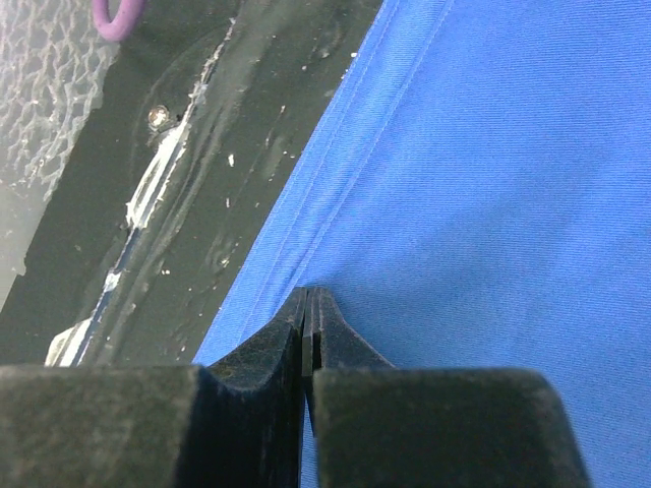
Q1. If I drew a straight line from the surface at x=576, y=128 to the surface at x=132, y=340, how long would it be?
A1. 200 mm.

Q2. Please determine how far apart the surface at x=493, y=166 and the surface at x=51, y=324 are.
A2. 224 mm.

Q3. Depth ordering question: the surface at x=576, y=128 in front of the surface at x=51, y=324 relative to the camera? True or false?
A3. True.

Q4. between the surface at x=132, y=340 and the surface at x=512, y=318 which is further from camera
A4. The surface at x=132, y=340.

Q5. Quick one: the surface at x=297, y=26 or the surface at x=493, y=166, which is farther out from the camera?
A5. The surface at x=297, y=26.

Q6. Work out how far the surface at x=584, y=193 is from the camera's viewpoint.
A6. 123 mm.

